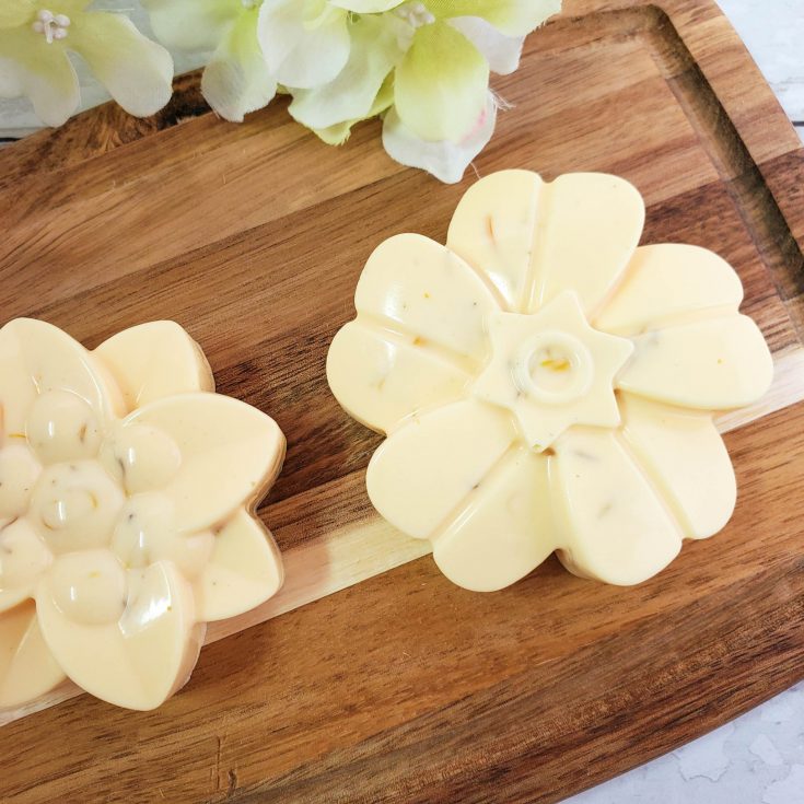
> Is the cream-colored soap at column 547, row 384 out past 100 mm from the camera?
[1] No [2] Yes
2
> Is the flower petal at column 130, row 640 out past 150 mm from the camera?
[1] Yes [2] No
1
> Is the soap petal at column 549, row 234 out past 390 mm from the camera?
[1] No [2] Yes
1
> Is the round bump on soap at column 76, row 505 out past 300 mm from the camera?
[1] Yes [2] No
2
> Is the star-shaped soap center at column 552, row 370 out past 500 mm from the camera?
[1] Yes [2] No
2
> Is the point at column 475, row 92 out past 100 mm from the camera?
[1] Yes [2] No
1
